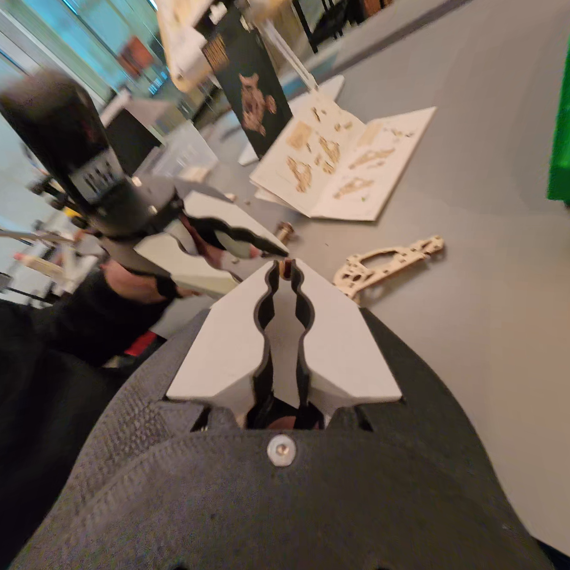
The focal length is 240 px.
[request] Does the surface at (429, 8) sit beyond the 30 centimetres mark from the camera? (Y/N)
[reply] Y
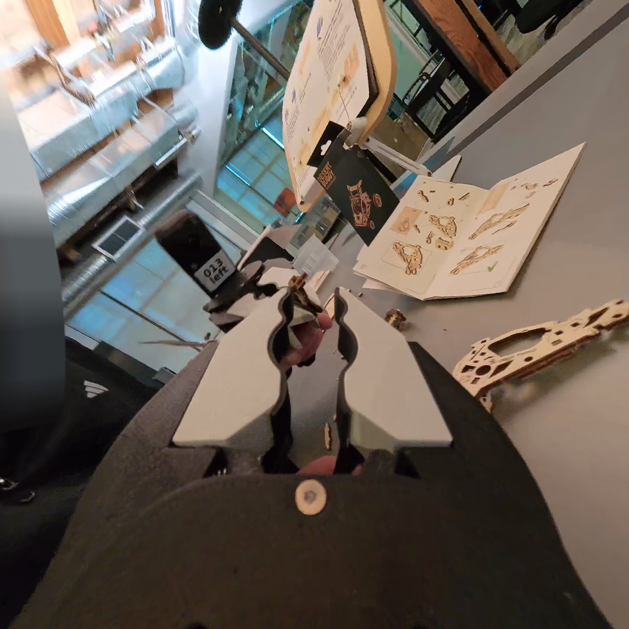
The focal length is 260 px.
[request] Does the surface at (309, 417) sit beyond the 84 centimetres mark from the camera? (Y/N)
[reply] N
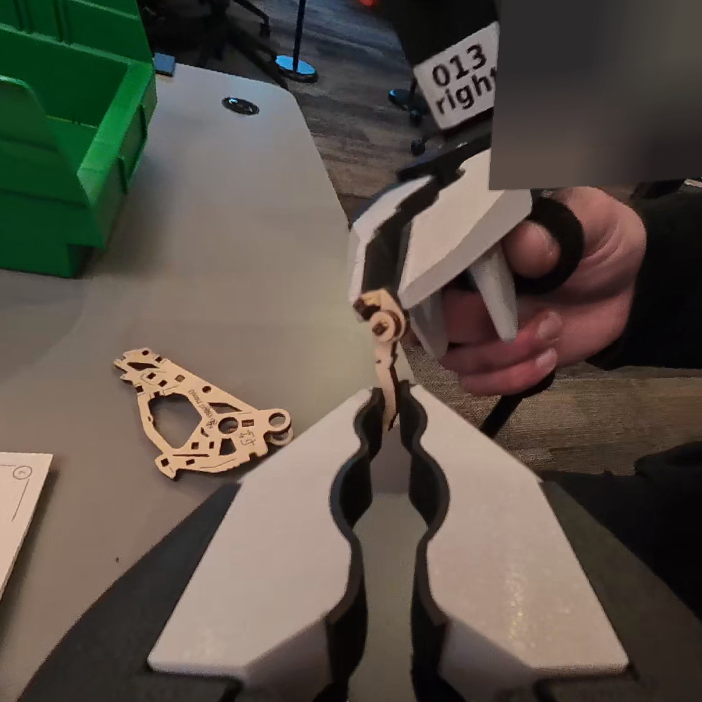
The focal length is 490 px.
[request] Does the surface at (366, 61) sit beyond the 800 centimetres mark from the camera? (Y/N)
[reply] N
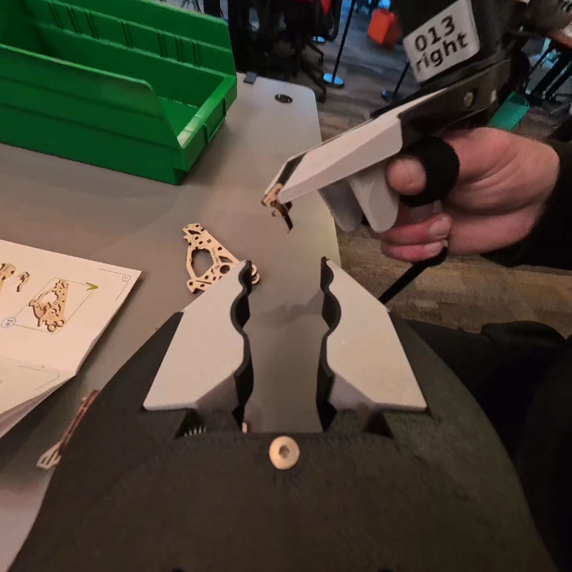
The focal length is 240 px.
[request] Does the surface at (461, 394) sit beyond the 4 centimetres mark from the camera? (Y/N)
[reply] Y
